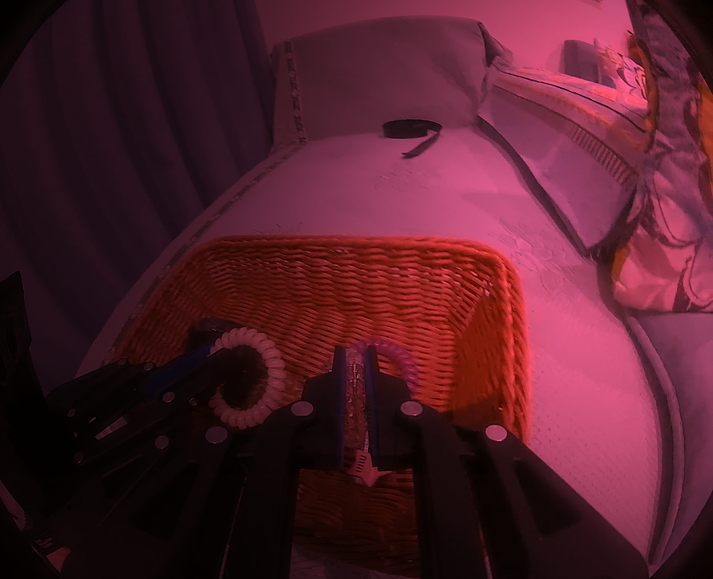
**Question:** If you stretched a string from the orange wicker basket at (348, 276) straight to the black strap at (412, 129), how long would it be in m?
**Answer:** Close to 0.700 m.

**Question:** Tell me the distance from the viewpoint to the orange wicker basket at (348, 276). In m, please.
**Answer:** Roughly 0.216 m from the viewpoint.

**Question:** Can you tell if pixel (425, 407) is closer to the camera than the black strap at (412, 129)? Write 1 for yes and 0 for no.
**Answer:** 1

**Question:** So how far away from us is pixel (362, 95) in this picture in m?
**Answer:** 0.767 m from the camera.

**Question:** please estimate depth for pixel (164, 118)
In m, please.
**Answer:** I'd estimate 0.463 m.

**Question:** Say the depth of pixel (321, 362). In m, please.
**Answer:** Pixel (321, 362) sits about 0.197 m away.

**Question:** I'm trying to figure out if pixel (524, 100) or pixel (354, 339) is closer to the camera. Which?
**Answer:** I'd say pixel (354, 339).

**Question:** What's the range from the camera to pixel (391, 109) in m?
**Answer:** It's roughly 0.773 m from the lens.

